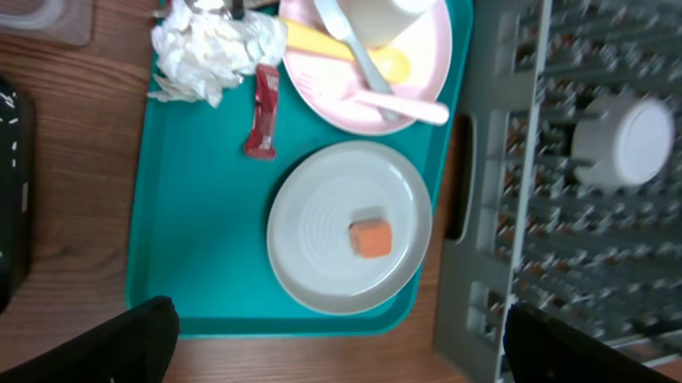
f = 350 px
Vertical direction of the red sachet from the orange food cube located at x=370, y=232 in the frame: up
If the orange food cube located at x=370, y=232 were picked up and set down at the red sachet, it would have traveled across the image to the left.
